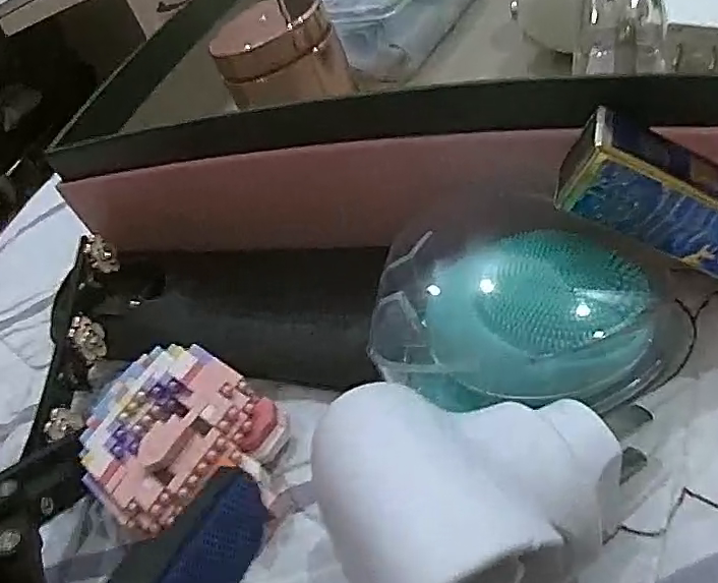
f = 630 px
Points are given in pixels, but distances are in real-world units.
Question: Can you measure the point at column 339, row 80 to the point at column 467, row 425?
Answer: approx. 15.8 centimetres

Question: Checking: how far is the point at column 99, row 543 from my camera right now?
Answer: approx. 16.5 centimetres

Question: If you measured from the camera, would the point at column 339, row 80 or the point at column 274, row 435 be closer?
Answer: the point at column 274, row 435

Question: How far from the camera would you say the point at column 510, row 54 is?
Answer: approx. 24.2 centimetres

Question: How far would I have to move to get from the point at column 510, row 54 to the point at column 99, row 543 in a straight line?
Answer: approx. 23.3 centimetres

Question: the point at column 639, row 510 vs the point at column 7, row 480, which is further away
Answer: the point at column 7, row 480

Question: depth of the point at column 467, row 425
Answer: approx. 10.9 centimetres

Question: How far is the point at column 7, row 480 away from the point at column 274, row 435?
Answer: approx. 7.7 centimetres

